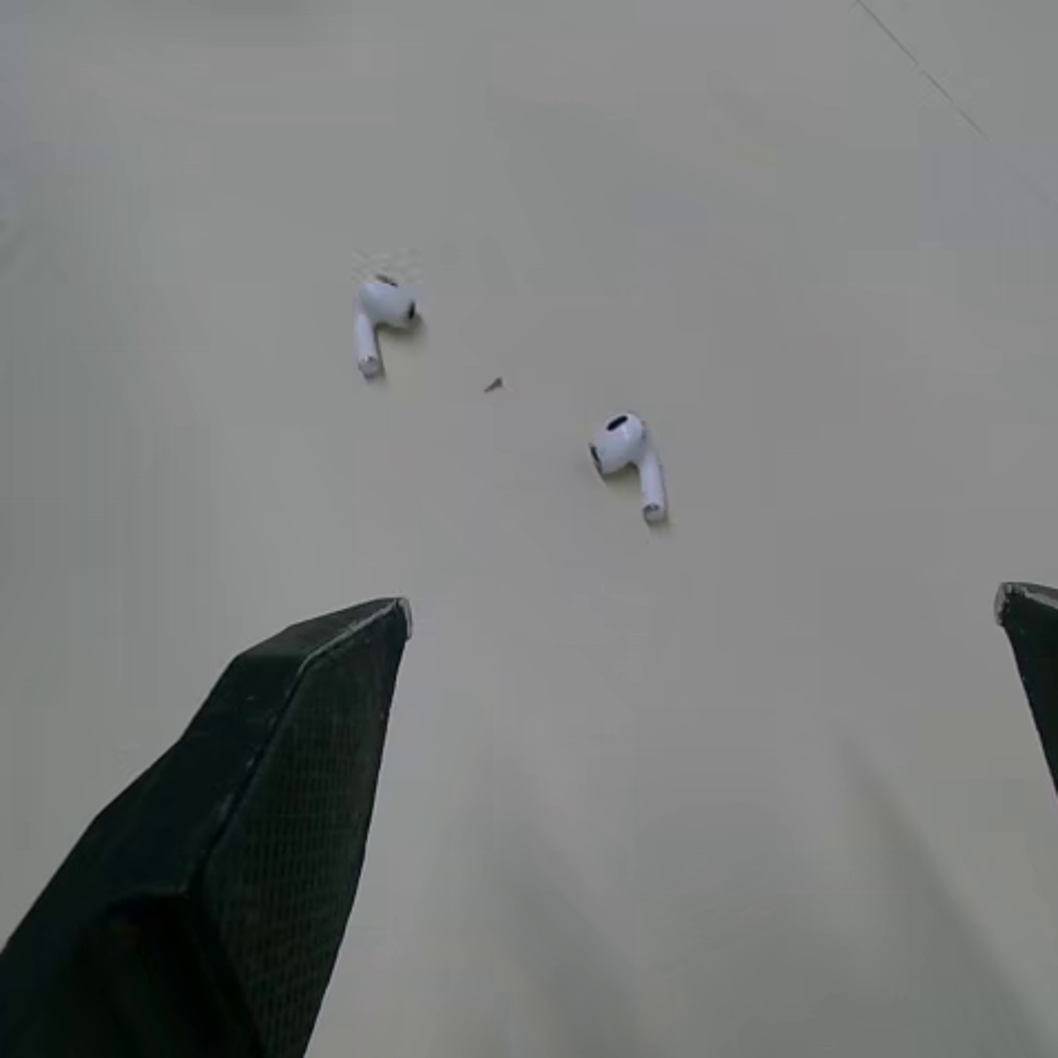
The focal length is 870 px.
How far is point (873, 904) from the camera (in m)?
0.171
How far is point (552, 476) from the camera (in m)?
0.228
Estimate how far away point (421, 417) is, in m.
0.232
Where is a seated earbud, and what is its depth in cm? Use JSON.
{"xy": [386, 304], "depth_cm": 24.0}
